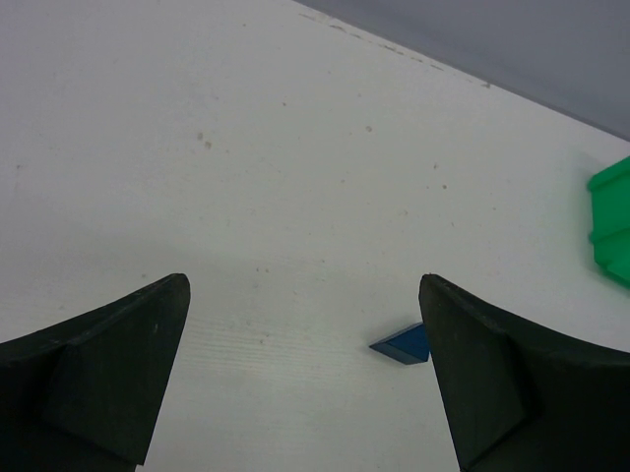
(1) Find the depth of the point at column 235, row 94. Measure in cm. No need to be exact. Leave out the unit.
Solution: 38
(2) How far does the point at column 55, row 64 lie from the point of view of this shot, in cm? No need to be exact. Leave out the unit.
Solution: 33
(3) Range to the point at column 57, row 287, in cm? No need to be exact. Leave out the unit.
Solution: 26
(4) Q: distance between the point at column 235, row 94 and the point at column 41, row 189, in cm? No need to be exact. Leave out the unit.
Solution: 19
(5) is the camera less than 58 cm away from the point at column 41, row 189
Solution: Yes.
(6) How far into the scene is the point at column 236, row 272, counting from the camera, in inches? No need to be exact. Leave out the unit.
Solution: 12
